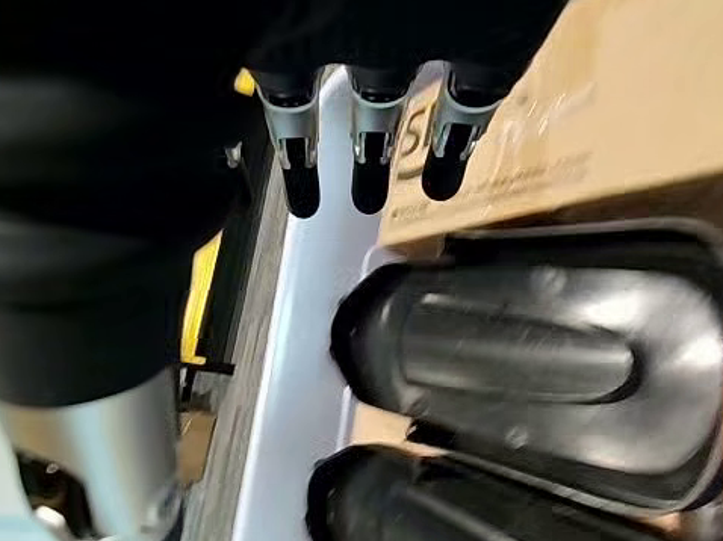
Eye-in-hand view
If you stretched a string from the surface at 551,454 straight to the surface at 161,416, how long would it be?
220 mm.

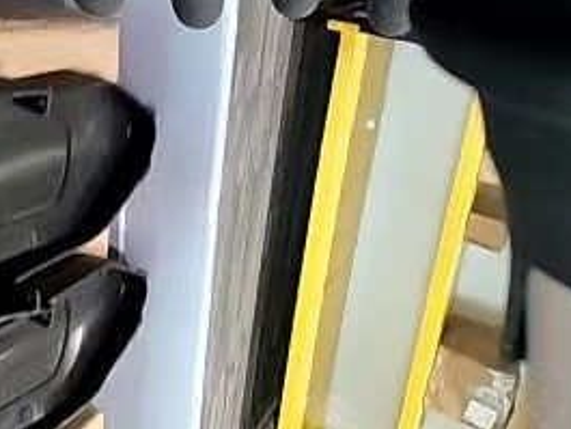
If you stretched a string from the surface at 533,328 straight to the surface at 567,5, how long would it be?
36 mm.

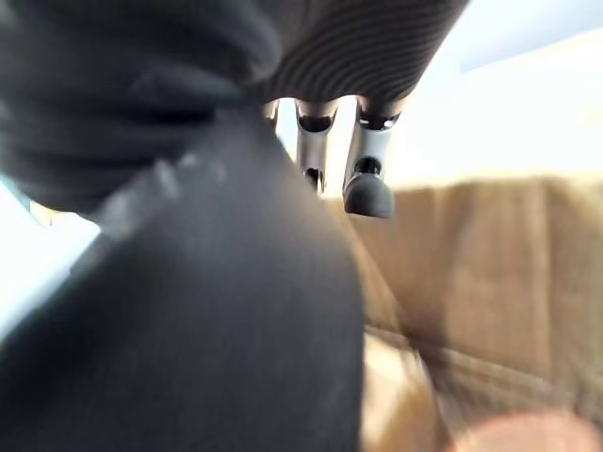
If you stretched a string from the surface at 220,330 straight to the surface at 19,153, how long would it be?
45 mm.

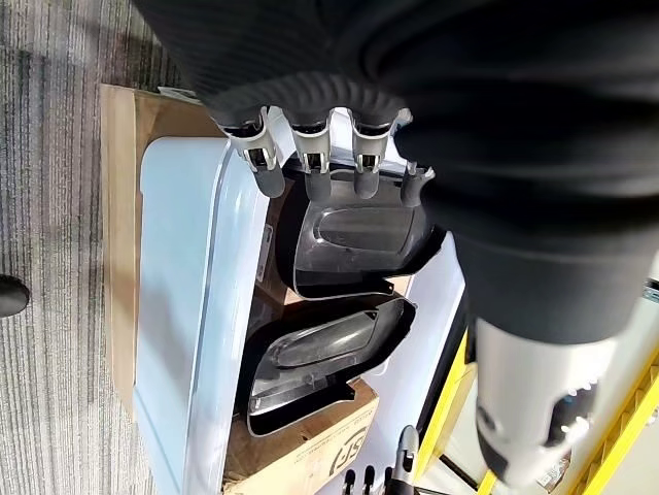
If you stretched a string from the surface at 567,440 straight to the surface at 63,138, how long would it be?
606 mm.

